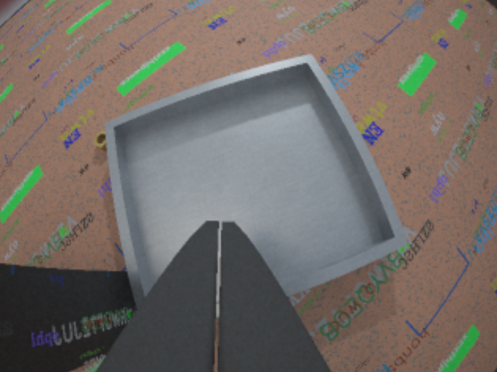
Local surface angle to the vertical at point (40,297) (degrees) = 0
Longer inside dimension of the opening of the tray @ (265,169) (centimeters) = 16.8
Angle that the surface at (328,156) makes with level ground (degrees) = 0
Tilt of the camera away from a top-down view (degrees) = 17
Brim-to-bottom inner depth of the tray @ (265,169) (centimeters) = 1.8
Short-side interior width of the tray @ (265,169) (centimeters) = 15.0
